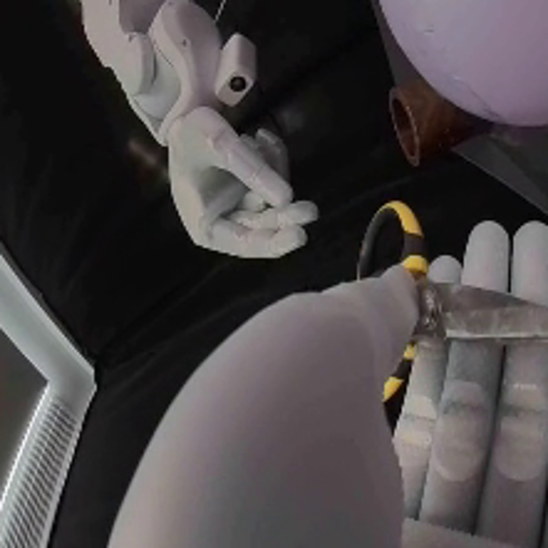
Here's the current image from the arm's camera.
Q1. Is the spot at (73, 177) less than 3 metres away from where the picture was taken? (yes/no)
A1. Yes

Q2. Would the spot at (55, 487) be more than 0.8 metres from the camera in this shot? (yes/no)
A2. Yes

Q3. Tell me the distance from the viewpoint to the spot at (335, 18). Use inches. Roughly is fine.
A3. Approx. 42 inches

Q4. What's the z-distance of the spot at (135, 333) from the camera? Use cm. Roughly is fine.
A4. Approx. 163 centimetres

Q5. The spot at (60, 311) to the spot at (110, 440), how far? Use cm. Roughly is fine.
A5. Approx. 67 centimetres

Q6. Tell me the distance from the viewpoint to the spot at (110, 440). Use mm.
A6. Approx. 1239 millimetres

